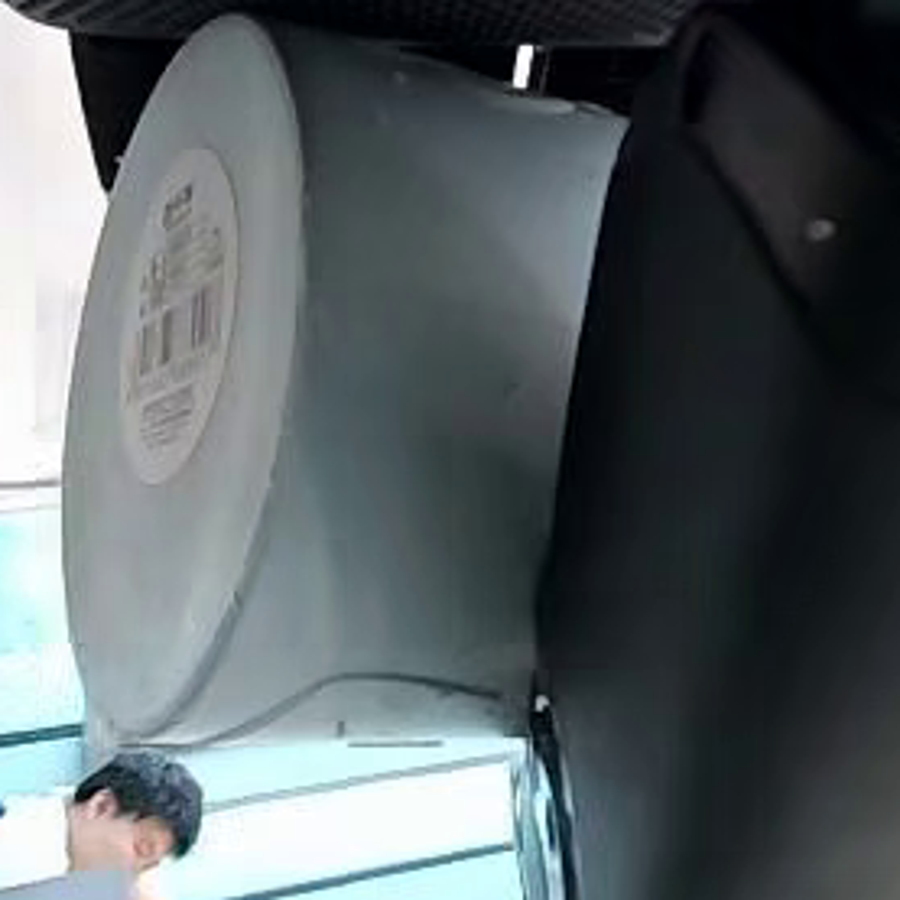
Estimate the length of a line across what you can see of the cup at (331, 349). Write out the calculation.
True size ≈ 5.7 cm
Edge pixels: (264, 740), (384, 48)
Apparent size = √((384 - 264)² + (740 - 48)²) = 702 px
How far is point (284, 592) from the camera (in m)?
0.070
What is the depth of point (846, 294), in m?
0.046
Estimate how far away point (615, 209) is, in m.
0.064
